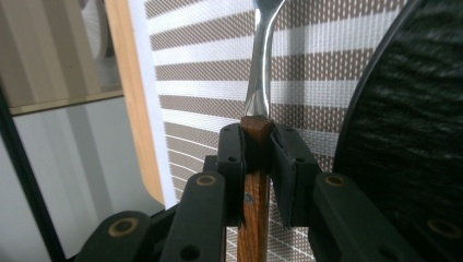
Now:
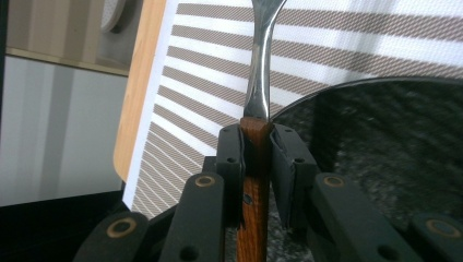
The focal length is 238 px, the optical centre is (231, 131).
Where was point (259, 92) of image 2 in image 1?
moved
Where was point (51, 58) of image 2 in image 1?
[59, 102]
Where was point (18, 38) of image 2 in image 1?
[22, 95]
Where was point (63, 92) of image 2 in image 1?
[83, 130]
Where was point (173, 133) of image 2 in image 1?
[196, 126]
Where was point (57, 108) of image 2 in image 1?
[84, 148]
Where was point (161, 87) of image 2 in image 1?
[157, 71]
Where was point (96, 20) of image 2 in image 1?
[85, 48]
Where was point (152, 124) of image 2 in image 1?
[166, 125]
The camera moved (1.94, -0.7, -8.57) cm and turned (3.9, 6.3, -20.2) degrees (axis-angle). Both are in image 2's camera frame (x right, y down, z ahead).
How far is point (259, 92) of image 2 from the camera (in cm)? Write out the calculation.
In image 1: it moved, so can't triangulate
Depth ≈ 10.2 cm
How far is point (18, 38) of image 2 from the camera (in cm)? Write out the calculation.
In image 1: (22, 95)
Lens distortion: small
Corrected for the turn = (22, 95) rotated by (-3.9, -6.3, 20.2) degrees = (2, 28)
Shift in x = 2 - 18 = -16 px
Pixels from centre = 2 - 231 = -229 px
Depth = (focal length × move right - pixels from centre × move ahead) / shift = (238 × 1.94 - (-229) × (-8.57)) / (-16) = (461.72 - 1962.53) / (-16) = -1500.81 / (-16) = 93.8 cm
